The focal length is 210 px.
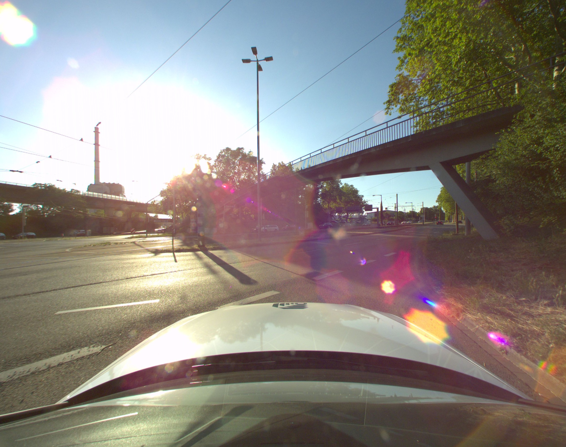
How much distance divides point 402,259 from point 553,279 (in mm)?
5396

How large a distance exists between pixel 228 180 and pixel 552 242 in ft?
178

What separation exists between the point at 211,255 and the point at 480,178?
11.8 m

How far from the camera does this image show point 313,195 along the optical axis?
73385 millimetres

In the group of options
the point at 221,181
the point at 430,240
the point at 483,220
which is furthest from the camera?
the point at 221,181

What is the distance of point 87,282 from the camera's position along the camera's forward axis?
217 inches

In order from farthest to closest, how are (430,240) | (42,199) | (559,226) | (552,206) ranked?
(42,199), (430,240), (559,226), (552,206)

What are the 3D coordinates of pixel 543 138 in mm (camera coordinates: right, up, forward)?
(5202, 1673, 4293)

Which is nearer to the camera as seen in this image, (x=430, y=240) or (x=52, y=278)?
(x=52, y=278)

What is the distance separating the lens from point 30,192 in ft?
205

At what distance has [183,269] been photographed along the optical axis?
23.7 ft

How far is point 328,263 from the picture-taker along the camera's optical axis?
26.9ft

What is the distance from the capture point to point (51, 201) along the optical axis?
64201 mm

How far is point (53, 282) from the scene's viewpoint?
220 inches

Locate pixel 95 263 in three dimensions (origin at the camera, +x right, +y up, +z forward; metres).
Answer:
(-7.58, -1.63, 8.37)

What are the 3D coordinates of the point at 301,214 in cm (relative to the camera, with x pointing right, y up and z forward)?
(489, 273, 7042)

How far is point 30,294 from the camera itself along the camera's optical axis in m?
4.68

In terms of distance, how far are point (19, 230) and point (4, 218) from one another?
490 centimetres

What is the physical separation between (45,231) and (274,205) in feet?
229

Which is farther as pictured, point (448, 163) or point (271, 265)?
point (448, 163)

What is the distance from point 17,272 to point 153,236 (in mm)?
29229

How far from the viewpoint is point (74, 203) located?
71.1 m

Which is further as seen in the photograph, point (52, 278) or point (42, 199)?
point (42, 199)
